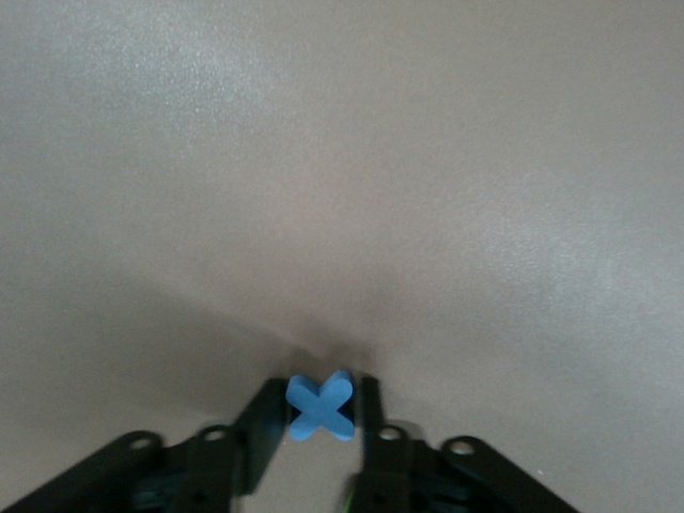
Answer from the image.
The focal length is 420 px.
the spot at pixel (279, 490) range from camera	6.4 in
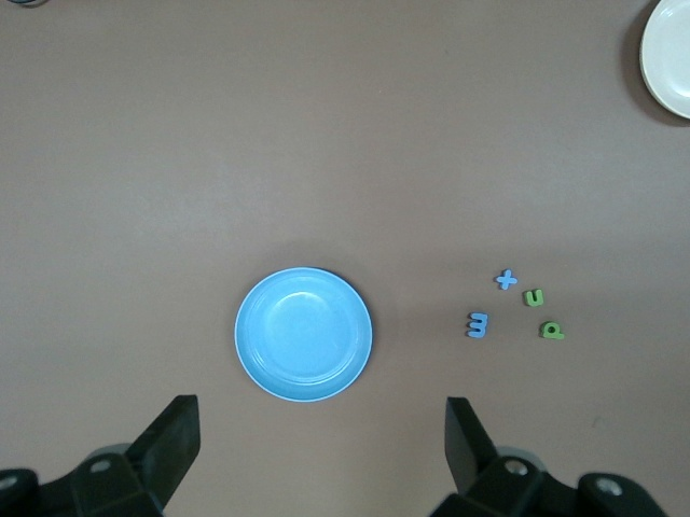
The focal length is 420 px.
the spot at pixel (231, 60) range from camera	23.7 in
